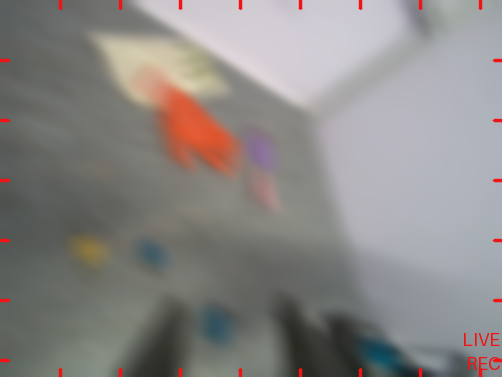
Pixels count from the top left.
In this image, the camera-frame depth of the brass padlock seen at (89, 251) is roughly two hundred forty-nine millimetres.
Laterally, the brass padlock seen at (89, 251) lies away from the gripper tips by one hundred sixty-one millimetres left.
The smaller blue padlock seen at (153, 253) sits two hundred twenty-six millimetres from the gripper's fingertips.
